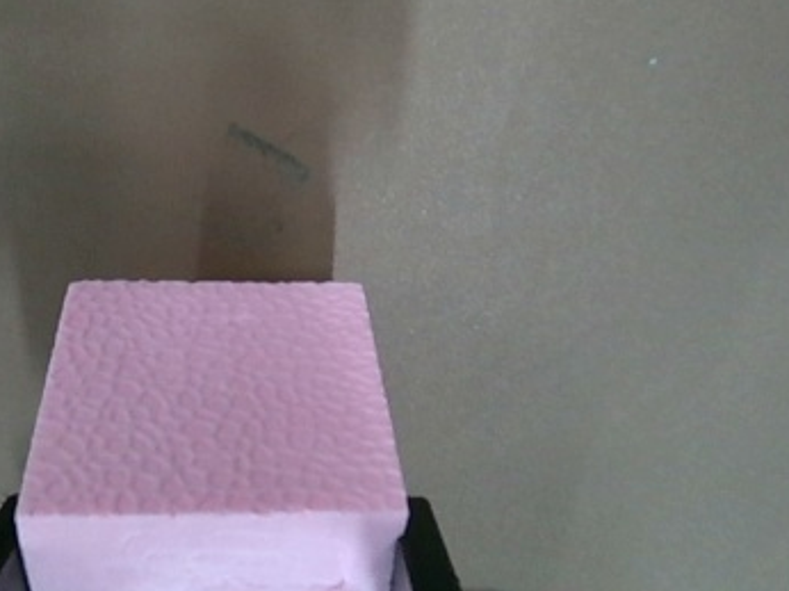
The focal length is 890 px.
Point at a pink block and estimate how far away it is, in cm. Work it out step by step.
Pixel: (208, 523)
Endpoints: (19, 509), (407, 509)
Span in the image = 407 - 19 = 388 px
Actual span ≈ 6.0 cm
Distance from the camera = focal length × actual span / span in the image = 890 × 6.0 / 388 = 13.8 cm
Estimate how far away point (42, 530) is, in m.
0.135
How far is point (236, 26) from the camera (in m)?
0.176
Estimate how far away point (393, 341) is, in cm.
21.0
